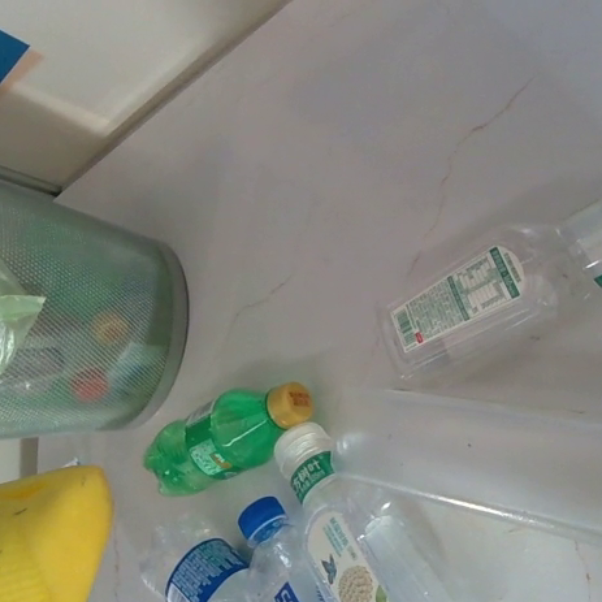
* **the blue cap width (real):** 0.032 meters
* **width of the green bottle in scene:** 0.055 meters
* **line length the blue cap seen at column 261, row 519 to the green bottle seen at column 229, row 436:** 0.062 meters
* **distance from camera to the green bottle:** 0.363 meters
